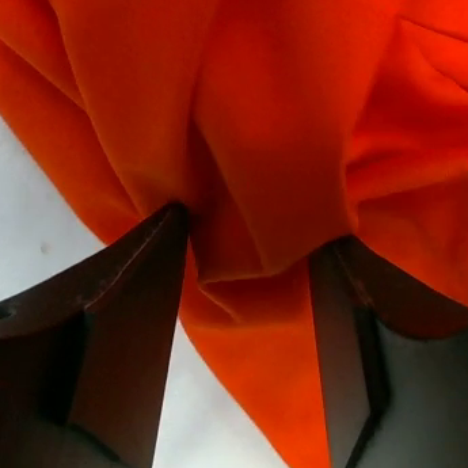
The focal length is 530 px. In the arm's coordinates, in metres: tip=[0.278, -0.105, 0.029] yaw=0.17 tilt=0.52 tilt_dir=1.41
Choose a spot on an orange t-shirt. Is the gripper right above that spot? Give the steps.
Orange t-shirt: pixel (308, 33)
Spot straight below the gripper: (246, 218)
Offset right in the image ~ 0.014 m
Offset up in the image ~ 0.052 m
Image right, in the arm's axes = (cos(yaw), sin(yaw)) = (cos(0.17), sin(0.17)) = (0.986, 0.169)
Image up, in the arm's axes = (-sin(yaw), cos(yaw)) = (-0.169, 0.986)
Move = offset right * image right + offset up * image up = 0.014 * (0.986, 0.169) + 0.052 * (-0.169, 0.986) = (0.005, 0.054) m
Goal = tip + move = (0.278, -0.105) + (0.005, 0.054) = (0.283, -0.051) m
Length of the move = sqrt(0.005**2 + 0.054**2) = 0.054 m
Lined up (within 0.02 m)? 0.054 >= 0.02, so no
